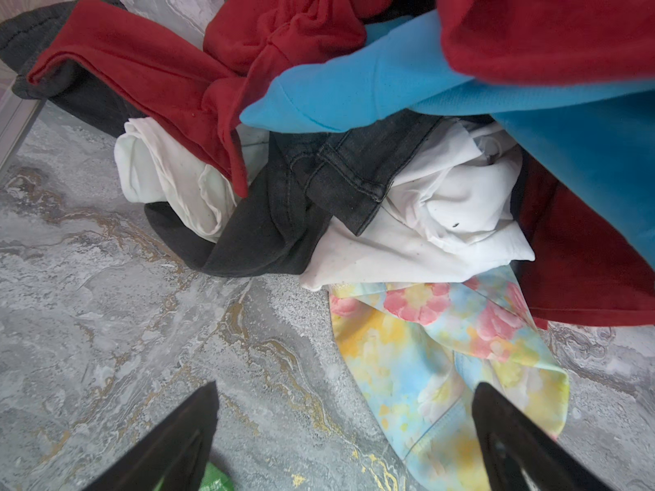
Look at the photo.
In terms of distance from the camera, does the spot at <651, 456> exceed the spot at <291, 47>?
A: Yes B: No
Answer: A: Yes
Find the distance between the spot at <360, 150> and the camera.
A: 216 cm B: 99 cm C: 21 cm D: 46 cm
Answer: C: 21 cm
Which is farther from the spot the photo was taken from, the spot at <63, 191> or the spot at <172, 117>?
A: the spot at <63, 191> B: the spot at <172, 117>
Answer: A: the spot at <63, 191>
What's the depth of the spot at <19, 27> in this frame?
A: 23 cm B: 37 cm
Answer: A: 23 cm
Guess how far the spot at <177, 390> is from the lens.
A: 21 cm B: 45 cm
Answer: A: 21 cm
